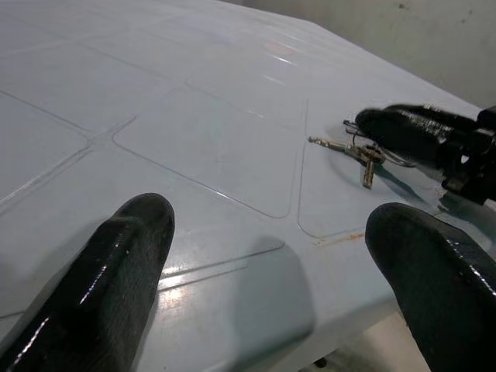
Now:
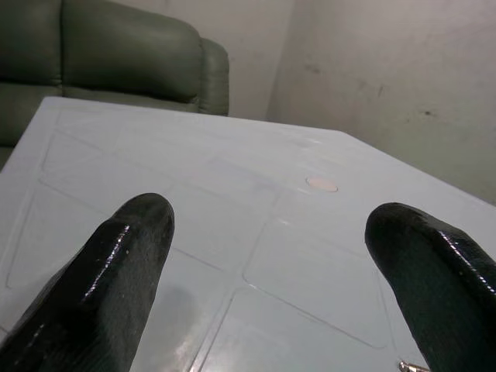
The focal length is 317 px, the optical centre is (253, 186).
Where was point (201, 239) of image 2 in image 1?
[147, 60]
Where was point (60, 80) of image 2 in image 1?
out of view
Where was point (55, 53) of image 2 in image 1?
out of view
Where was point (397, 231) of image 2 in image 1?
on the gripper
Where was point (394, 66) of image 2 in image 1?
out of view
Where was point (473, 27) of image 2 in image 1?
out of view
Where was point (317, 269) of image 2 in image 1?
[253, 90]
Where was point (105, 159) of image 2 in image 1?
out of view
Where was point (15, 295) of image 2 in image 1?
out of view
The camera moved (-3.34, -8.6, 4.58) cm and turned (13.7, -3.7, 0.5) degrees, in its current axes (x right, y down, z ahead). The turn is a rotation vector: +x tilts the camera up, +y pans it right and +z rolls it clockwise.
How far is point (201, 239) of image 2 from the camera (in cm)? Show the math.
Same point in image 1: (147, 60)
Lens distortion: small
Corrected for the turn = (147, 60) rotated by (-13.7, 3.7, -0.5) degrees = (174, 144)
Parallax in y = 144 - 239 = -95 px
Pixels from centre = 144 - 186 = -42 px
Depth = (focal length * move down - pixels from centre * move ahead) / parallax = (317 * (-8.6) - (-42) * 4.58) / (-95) = (-2726.2 - (-192.36)) / (-95) = -2533.84 / (-95) = 26.7 cm
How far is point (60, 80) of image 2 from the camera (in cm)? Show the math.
Same point in image 1: out of view, so can't triangulate
Depth by eye: about 106.9 cm
